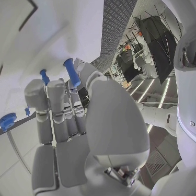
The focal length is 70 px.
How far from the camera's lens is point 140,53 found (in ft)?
6.055

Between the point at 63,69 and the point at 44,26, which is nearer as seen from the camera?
the point at 44,26

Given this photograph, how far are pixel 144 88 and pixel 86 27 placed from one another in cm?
370.9

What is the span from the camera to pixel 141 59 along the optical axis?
6.259 ft

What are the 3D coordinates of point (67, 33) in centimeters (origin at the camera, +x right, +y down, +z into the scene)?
(-3.6, -6.1, 6.5)

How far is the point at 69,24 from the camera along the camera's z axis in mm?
56

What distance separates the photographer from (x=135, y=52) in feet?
5.941

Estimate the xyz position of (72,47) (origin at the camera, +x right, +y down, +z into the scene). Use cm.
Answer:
(-4.0, -6.3, 9.5)

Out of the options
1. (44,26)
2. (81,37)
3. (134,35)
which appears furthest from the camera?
(134,35)

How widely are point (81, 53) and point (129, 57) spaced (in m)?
1.875

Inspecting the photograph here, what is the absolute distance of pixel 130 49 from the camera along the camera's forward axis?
1497 mm

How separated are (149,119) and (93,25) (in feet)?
1.513

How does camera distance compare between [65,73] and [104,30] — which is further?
[65,73]

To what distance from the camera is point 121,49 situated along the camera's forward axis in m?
1.728

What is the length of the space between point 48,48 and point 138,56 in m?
2.529

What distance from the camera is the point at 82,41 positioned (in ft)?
0.322

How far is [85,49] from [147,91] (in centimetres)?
354.4

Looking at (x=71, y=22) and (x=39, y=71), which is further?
(x=39, y=71)

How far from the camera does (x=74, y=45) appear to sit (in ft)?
0.304

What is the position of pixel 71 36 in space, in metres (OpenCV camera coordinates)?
(-0.034, -0.064, 0.075)

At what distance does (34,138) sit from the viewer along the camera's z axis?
646 mm

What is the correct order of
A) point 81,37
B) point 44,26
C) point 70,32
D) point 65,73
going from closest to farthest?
point 44,26 < point 70,32 < point 81,37 < point 65,73

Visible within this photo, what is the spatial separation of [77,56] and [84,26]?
0.059 metres
